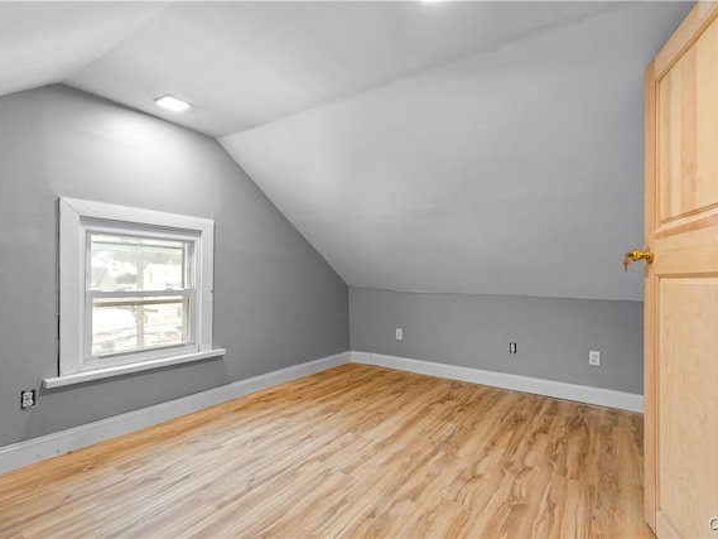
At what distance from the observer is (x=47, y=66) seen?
1.83 meters

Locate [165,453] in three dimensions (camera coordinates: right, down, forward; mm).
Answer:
(-1165, 1111, 2258)

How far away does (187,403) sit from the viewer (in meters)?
2.87

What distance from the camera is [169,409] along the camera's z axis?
276 cm

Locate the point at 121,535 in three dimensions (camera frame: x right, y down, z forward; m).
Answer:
(-0.99, 1.11, 1.55)

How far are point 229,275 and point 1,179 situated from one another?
154 centimetres

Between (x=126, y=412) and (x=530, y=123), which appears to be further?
(x=126, y=412)

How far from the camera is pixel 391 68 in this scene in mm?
2001

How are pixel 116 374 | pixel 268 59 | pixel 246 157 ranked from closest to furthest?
pixel 268 59 → pixel 116 374 → pixel 246 157

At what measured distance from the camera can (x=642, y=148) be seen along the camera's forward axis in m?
2.03

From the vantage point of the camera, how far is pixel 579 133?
82.5 inches

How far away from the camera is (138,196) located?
8.57 ft

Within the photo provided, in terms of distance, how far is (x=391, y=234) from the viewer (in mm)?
3397

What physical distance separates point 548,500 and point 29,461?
277 cm

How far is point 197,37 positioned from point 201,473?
221 cm

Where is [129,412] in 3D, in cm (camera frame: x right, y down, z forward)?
(-156, 97, 254)

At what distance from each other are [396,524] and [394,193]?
2.16 m

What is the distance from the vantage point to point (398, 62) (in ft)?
6.37

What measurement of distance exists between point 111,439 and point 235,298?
1304 millimetres

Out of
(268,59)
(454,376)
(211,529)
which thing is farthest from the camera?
(454,376)

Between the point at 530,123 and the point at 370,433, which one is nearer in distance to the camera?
the point at 530,123

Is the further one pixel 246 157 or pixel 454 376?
pixel 454 376

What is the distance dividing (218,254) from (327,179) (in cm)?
109
